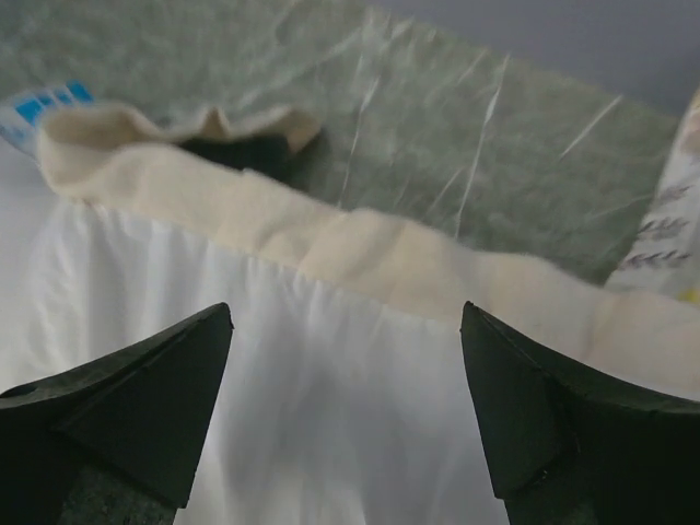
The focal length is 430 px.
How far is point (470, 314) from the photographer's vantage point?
13.5cm

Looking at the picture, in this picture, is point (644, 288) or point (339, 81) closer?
point (644, 288)

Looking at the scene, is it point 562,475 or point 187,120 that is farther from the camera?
point 187,120

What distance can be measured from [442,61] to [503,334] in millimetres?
306

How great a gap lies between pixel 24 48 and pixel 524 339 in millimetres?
536

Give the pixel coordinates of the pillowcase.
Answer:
[361, 246]

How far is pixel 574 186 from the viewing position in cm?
32.8

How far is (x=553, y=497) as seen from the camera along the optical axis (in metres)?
0.077

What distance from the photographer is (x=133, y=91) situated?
396mm

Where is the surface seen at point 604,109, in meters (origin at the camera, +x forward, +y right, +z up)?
(0.330, 0.191, 0.117)

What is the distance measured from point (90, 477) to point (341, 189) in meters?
0.302

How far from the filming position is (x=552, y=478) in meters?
0.077

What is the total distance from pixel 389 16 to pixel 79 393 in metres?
0.379

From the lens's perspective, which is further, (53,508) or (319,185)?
(319,185)

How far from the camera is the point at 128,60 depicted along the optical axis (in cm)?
40.0

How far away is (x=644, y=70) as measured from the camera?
11.80 inches

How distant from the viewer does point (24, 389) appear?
0.075m

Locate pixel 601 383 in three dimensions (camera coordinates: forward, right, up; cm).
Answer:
(7.9, 4.5, -2.3)
